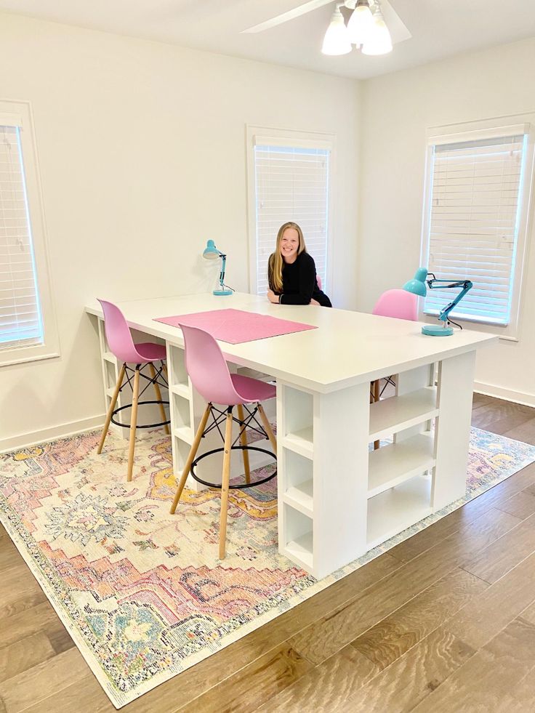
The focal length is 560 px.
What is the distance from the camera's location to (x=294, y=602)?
2.05 m

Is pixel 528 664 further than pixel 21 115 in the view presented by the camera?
No

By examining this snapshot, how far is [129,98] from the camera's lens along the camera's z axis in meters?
3.51

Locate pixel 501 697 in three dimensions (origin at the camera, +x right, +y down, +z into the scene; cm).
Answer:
(69, 101, 164)

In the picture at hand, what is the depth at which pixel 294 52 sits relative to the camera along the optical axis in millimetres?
3824

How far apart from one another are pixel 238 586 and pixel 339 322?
146 centimetres

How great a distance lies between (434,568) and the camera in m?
2.23

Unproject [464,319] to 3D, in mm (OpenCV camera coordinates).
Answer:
(1529, -287, 4305)

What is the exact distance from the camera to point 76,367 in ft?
11.9

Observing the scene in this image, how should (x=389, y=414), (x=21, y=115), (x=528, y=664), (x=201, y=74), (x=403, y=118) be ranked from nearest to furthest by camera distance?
1. (x=528, y=664)
2. (x=389, y=414)
3. (x=21, y=115)
4. (x=201, y=74)
5. (x=403, y=118)

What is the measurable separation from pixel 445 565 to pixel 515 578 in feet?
0.85

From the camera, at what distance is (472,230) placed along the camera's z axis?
417cm

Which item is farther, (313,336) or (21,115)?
(21,115)

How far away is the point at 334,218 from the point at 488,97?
147 cm

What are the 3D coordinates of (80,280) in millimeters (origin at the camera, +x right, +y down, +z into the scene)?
(-1190, -485, 3531)

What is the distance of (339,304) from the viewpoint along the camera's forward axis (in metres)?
5.06

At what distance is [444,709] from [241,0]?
318 centimetres

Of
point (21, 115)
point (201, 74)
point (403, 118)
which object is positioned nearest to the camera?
point (21, 115)

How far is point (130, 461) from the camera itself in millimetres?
2979

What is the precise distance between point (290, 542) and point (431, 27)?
3.11m

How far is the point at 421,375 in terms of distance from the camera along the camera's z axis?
108 inches

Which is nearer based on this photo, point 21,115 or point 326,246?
point 21,115

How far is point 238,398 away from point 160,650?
95cm
